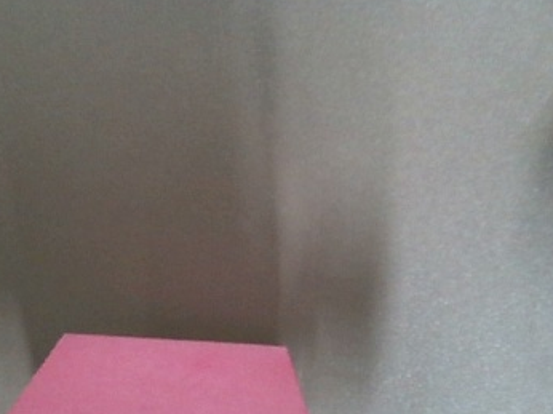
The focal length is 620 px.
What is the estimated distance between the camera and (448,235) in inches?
6.36

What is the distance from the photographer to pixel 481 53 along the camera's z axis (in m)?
0.156

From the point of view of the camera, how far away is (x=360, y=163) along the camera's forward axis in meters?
0.161

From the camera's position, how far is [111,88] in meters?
0.163

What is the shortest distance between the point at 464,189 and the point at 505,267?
2.2cm

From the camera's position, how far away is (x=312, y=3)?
15.8 cm

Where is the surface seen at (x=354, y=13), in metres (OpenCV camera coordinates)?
(0.018, -0.046, 0.157)

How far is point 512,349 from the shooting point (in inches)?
6.43

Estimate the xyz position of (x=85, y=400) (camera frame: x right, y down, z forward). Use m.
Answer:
(-0.039, 0.040, 0.121)

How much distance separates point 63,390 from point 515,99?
0.124 metres

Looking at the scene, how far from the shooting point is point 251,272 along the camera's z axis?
0.546 feet

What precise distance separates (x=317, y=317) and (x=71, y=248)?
0.071 m

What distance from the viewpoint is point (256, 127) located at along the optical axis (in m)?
0.162

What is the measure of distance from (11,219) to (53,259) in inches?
0.65

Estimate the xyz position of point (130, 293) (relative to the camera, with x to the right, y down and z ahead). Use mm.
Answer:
(-41, 24, 170)

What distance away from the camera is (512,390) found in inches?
6.48

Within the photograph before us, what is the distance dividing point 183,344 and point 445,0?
0.345ft

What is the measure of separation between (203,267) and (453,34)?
8.4 centimetres
